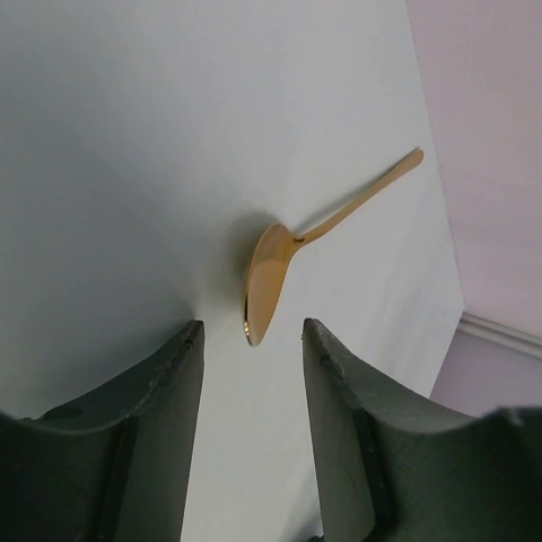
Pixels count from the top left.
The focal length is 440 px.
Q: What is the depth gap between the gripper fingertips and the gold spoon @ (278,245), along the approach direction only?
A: 1.2 inches from the fingertips.
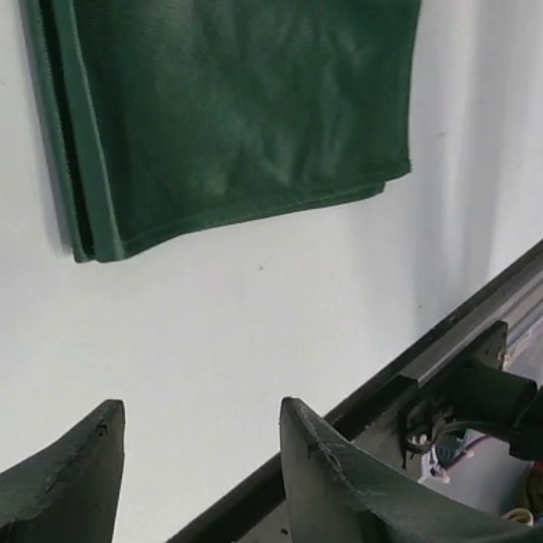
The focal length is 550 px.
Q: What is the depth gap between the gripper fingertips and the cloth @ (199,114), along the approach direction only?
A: 6.2 inches from the fingertips.
